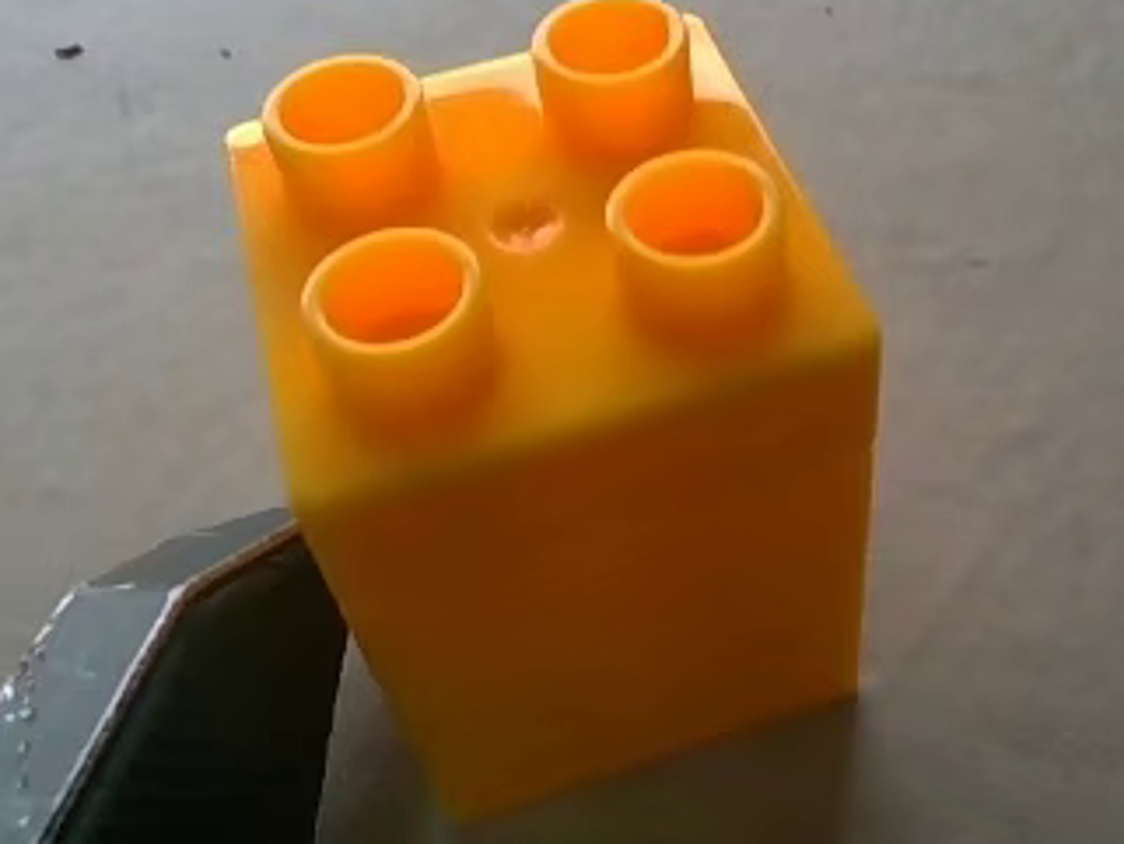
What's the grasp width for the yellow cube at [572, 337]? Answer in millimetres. 32
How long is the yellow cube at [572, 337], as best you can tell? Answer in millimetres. 48
